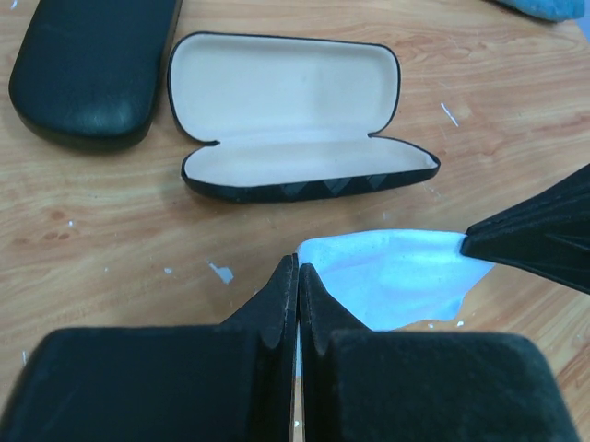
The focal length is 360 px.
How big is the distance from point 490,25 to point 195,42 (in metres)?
0.384

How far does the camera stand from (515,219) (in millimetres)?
172

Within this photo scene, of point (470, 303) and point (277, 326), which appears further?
point (470, 303)

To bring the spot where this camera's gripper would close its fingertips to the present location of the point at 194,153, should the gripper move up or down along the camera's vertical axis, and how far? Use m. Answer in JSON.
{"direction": "up", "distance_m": 0.057}

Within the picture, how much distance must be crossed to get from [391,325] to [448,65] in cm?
27.7

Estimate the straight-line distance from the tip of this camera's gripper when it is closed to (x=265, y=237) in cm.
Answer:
6.7

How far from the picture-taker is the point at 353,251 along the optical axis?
0.167 metres

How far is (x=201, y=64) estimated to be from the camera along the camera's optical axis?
197 millimetres

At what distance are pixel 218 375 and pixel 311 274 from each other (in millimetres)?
92

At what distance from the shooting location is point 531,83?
40.8cm

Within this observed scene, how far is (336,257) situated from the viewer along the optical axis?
162 millimetres

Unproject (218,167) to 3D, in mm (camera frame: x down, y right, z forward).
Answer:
(-32, -46, 199)

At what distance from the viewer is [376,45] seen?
0.240 m

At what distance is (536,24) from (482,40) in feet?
0.457

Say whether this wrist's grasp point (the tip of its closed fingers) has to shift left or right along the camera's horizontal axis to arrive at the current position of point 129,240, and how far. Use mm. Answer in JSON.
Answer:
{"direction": "left", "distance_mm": 86}

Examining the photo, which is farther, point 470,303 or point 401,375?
point 470,303

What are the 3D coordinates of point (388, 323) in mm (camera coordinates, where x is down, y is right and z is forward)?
(55, 49, 198)

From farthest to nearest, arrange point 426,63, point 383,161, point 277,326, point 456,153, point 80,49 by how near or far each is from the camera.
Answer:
point 426,63
point 456,153
point 383,161
point 80,49
point 277,326

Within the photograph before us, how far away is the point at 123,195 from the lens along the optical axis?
0.618ft

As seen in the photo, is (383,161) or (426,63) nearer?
(383,161)

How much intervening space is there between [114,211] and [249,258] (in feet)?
0.243

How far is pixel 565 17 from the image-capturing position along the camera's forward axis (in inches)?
18.04

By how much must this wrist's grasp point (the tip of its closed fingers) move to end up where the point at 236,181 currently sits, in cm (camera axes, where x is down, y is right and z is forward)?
(-4.2, -3.5, 4.9)

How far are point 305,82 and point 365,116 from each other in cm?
5.2

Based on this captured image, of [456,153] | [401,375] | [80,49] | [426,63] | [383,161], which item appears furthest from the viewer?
[426,63]

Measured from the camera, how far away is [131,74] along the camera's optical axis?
0.578 ft

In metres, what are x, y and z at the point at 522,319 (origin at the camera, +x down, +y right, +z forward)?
(0.073, 0.170, 0.272)
